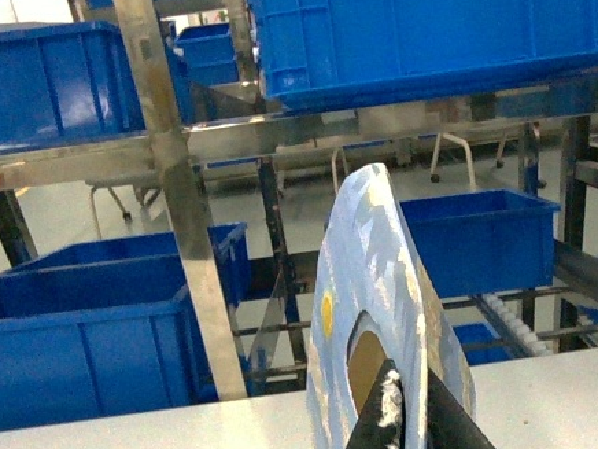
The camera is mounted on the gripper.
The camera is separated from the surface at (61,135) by nine hundred six millimetres.
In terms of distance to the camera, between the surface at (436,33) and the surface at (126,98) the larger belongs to the surface at (126,98).
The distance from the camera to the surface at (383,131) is five hundred eighty-nine millimetres.
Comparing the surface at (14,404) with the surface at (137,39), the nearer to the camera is the surface at (137,39).
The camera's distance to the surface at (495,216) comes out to one thousand ninety millimetres.
